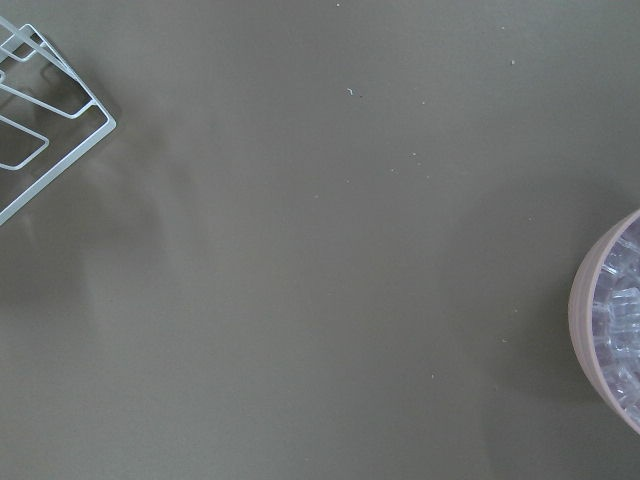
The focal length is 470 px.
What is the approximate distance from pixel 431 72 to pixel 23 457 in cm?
51.8

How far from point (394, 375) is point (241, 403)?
140 millimetres

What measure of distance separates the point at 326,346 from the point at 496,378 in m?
0.15

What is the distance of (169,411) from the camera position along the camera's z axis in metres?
0.42

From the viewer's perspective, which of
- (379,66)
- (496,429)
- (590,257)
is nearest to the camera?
(590,257)

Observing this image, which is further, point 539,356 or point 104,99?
point 104,99

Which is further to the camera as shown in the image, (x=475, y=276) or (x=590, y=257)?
(x=475, y=276)

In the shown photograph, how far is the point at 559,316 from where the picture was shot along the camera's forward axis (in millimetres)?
416

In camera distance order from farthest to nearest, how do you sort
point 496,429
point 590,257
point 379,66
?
1. point 379,66
2. point 496,429
3. point 590,257

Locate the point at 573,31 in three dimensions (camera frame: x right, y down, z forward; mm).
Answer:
(238, -199, 435)

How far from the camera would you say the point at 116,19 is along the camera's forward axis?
1.478 ft

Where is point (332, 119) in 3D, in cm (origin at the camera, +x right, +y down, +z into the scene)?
(1.1, -11.6, 43.6)

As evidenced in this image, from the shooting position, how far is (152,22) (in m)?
0.45

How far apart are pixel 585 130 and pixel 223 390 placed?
0.41 meters

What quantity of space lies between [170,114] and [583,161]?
1.269 ft

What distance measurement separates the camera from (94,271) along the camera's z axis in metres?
0.43

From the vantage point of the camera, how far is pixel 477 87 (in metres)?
0.43

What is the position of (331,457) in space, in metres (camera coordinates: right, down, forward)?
(0.010, 0.191, 0.414)

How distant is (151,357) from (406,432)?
0.787 feet

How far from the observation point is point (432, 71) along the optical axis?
0.44m

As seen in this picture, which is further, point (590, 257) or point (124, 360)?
point (124, 360)

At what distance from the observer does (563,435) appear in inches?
16.08

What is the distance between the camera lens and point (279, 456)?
415 millimetres
